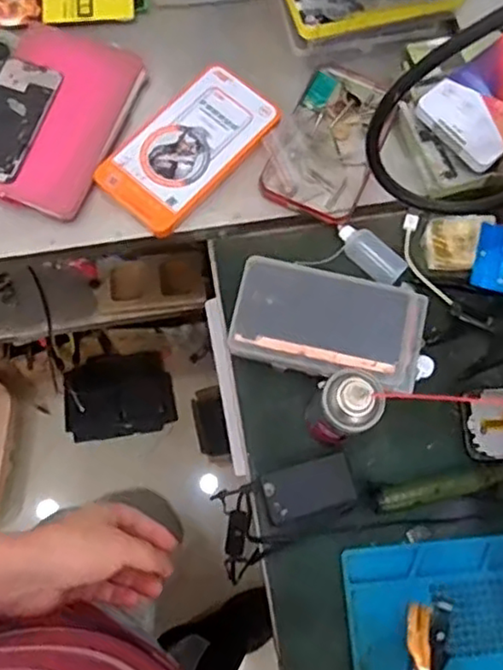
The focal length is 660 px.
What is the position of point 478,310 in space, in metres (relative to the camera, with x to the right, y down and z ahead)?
(0.234, -0.026, 0.680)

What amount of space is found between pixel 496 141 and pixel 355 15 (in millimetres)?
196

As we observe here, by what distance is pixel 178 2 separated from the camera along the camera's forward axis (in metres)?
0.749

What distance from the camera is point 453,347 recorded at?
700mm

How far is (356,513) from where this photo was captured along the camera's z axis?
643 millimetres

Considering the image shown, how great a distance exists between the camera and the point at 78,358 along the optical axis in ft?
4.478

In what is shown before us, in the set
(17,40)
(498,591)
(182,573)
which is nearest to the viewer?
(498,591)

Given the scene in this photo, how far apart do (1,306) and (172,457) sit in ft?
1.908

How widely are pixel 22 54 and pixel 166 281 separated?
0.341m

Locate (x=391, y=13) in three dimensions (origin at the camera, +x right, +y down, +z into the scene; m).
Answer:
(0.149, -0.343, 0.685)

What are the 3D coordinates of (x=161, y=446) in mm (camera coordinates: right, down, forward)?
(-188, 234, 1405)

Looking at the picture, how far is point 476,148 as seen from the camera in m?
0.668

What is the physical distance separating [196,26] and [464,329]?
459 mm

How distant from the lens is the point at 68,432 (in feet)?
4.535

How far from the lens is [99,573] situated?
18.41 inches

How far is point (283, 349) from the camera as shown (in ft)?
2.120

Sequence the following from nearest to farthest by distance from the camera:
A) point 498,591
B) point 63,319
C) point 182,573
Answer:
point 498,591 < point 63,319 < point 182,573

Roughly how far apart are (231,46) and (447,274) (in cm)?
35.9

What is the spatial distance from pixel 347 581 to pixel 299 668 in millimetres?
86

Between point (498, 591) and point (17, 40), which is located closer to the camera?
point (498, 591)

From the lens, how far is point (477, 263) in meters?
0.690

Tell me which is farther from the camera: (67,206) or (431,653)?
(67,206)

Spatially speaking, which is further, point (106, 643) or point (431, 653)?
point (431, 653)
